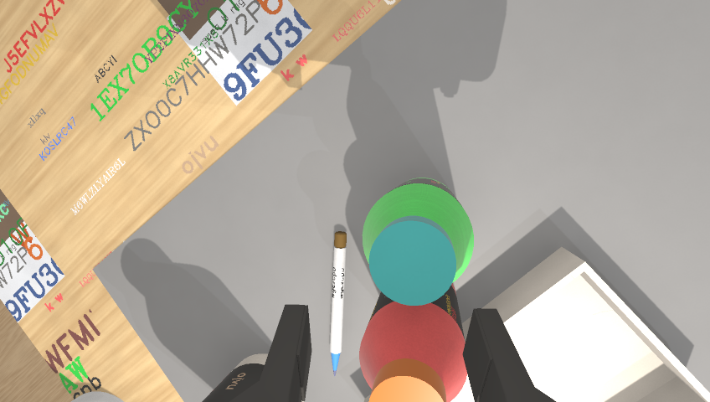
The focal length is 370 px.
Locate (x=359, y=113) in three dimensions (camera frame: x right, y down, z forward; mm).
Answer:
(3, -62, 264)

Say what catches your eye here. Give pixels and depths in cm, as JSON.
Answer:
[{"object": "bottle", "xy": [414, 351], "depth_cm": 15.9}, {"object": "pen", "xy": [337, 296], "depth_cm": 27.1}]

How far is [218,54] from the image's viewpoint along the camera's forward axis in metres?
0.28

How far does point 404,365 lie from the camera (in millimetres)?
149

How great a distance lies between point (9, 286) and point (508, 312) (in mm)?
428

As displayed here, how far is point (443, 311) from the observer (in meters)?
0.19

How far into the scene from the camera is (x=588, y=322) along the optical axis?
24.4cm

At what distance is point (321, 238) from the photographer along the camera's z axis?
0.28 meters

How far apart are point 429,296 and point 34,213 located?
371 mm

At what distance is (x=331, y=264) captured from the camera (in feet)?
0.92

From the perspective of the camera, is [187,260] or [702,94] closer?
[702,94]

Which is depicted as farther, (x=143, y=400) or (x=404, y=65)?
(x=143, y=400)

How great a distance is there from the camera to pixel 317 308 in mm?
285

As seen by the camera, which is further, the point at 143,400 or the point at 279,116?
the point at 143,400

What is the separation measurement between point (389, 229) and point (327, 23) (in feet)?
0.63

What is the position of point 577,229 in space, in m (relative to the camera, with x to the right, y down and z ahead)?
(0.144, 0.019, 0.243)

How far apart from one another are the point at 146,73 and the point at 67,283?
0.20 metres

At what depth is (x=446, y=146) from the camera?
0.25 meters
